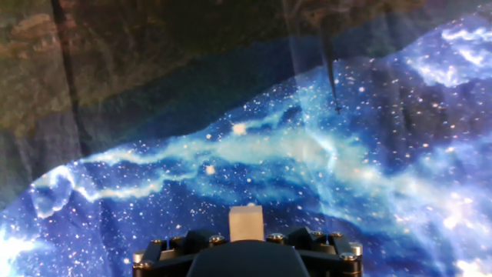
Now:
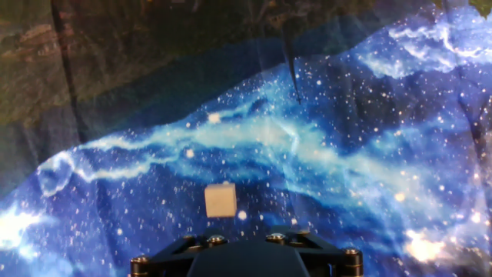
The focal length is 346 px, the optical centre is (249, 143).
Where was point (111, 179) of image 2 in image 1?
[117, 199]
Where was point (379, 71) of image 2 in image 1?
[430, 78]
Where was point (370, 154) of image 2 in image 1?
[418, 173]
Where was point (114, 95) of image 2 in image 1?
[122, 100]
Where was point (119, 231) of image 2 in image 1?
[126, 260]
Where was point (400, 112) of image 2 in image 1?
[452, 126]
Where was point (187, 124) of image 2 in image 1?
[208, 135]
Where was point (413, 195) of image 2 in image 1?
[465, 220]
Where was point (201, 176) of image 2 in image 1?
[222, 196]
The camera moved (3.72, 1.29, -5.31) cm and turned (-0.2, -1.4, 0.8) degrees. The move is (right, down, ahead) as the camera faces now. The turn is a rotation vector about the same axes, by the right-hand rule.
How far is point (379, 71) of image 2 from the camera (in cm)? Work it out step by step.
Same point in image 1: (430, 78)
Lens distortion: small
With the camera's turn undone = (430, 78) rotated by (0.2, 1.4, -0.8) degrees = (440, 73)
Disparity in x = 440 - 379 = 61 px
Pixels from centre = 440 - 249 = 191 px
Depth = (focal length · move right - pixels from centre · move ahead) / disparity = (346 · 3.72 - 191 · (-5.31)) / 61 = (1287.12 - (-1014.21)) / 61 = 2301.33 / 61 = 37.7 cm
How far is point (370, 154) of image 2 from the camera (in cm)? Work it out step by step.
Same point in image 1: (418, 173)
Lens distortion: small
With the camera's turn undone = (418, 173) rotated by (0.2, 1.4, -0.8) degrees = (429, 170)
Disparity in x = 429 - 370 = 59 px
Pixels from centre = 429 - 249 = 180 px
Depth = (focal length · move right - pixels from centre · move ahead) / disparity = (346 · 3.72 - 180 · (-5.31)) / 59 = (1287.12 - (-955.8)) / 59 = 2242.92 / 59 = 38.0 cm
